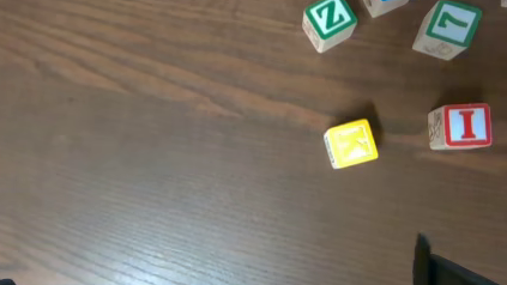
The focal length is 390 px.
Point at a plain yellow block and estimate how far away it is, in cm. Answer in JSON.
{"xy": [350, 143], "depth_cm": 28.6}
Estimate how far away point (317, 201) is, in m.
0.318
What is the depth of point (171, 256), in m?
0.338
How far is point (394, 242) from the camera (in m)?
0.305
